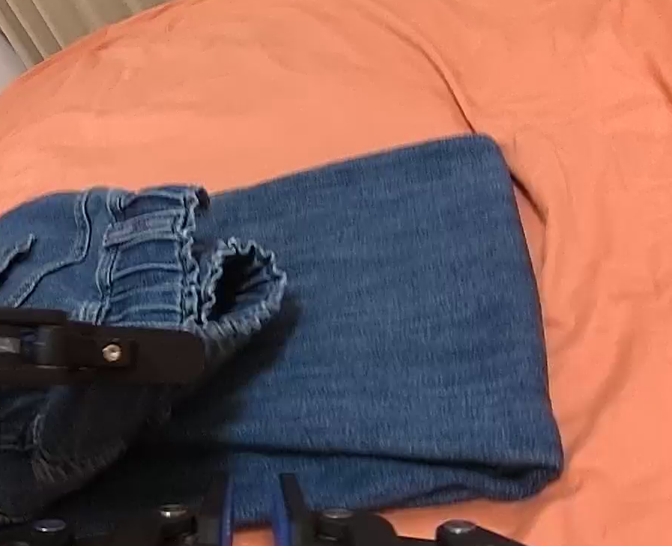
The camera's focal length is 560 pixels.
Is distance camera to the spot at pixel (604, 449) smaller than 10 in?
yes
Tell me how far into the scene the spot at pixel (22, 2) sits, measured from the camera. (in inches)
Somewhere near 53.5 in.
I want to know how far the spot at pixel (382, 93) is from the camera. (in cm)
Depth: 46.8 cm.
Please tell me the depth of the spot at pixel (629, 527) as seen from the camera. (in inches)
Approximately 6.7 in.
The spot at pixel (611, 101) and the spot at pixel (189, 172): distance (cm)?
35.3 cm
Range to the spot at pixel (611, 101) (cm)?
It's about 36.4 cm away.
